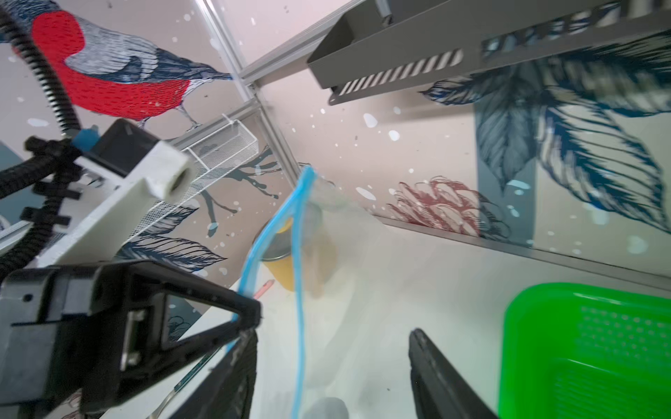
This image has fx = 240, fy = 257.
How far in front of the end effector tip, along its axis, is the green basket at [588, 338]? about 4.4 inches
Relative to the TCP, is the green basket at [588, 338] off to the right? yes
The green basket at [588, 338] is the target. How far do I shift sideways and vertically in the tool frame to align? right 11.1 inches and down 6.0 inches
